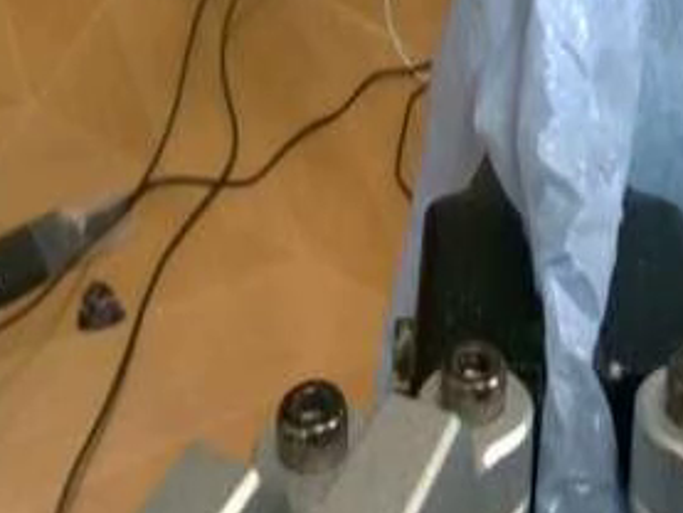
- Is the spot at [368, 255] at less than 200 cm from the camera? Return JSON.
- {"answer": true}
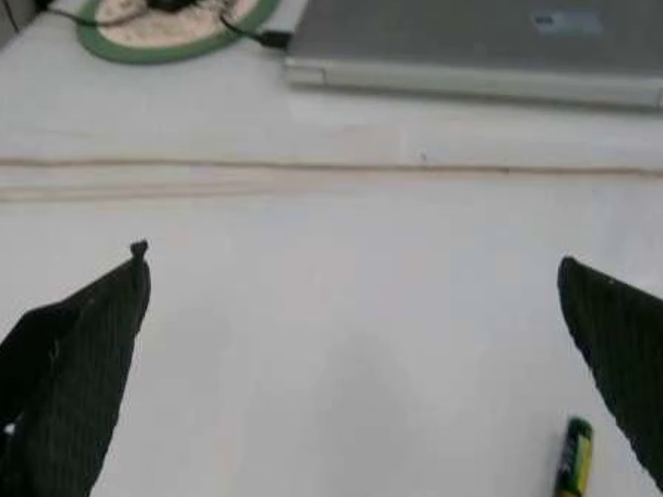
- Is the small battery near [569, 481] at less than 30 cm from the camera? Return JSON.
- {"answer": true}
